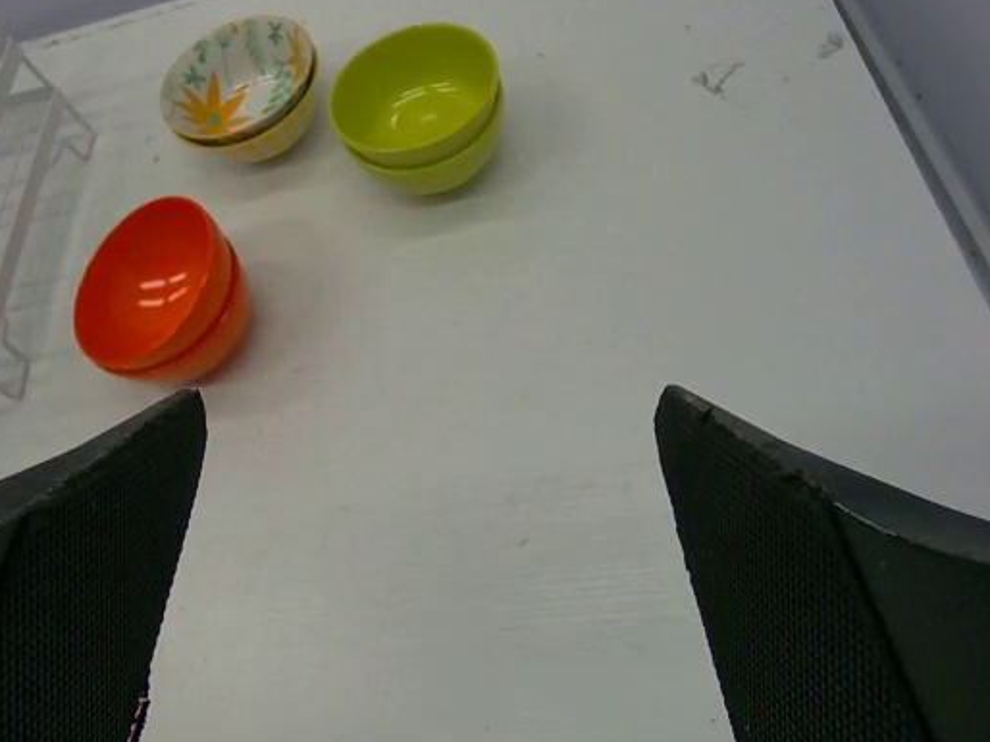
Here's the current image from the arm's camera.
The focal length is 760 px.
Measured at the fingertips, my distance to the orange bowl located at <155, 286> is 16 inches.
Only counting the approach direction, the lime-green bowl located at <411, 103> is forward of the fingertip plane by 14 inches.
